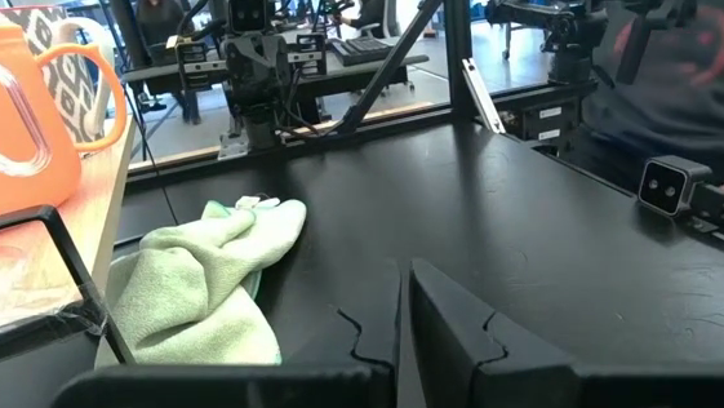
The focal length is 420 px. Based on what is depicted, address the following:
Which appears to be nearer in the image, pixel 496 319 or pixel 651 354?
pixel 496 319

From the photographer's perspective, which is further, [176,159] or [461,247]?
[176,159]

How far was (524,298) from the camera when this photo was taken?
319mm

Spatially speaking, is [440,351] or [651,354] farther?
[651,354]

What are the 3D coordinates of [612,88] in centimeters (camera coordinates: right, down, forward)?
(47.7, -22.0, 78.7)

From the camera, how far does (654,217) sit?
15.21 inches

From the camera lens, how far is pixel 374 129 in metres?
0.740

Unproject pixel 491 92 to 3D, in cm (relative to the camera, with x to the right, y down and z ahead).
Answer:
(25.6, -22.2, 82.8)

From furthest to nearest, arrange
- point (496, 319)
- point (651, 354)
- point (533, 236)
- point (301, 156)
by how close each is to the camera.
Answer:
point (301, 156) → point (533, 236) → point (651, 354) → point (496, 319)

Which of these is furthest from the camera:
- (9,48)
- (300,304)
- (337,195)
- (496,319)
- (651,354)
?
(337,195)

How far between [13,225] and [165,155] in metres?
0.746

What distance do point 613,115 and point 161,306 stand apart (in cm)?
84.3

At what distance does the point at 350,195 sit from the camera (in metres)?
0.533

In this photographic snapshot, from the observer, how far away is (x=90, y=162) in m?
0.297

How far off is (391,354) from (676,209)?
41.6 cm

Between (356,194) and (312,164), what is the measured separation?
0.149 m

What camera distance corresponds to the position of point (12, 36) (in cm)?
20.4

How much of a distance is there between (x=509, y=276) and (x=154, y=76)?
107.5cm

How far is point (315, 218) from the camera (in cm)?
49.3

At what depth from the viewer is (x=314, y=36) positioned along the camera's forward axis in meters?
0.554

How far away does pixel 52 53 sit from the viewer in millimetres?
227

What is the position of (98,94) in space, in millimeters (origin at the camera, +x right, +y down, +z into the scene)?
(-201, -83, 319)

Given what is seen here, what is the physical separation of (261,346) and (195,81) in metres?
0.370
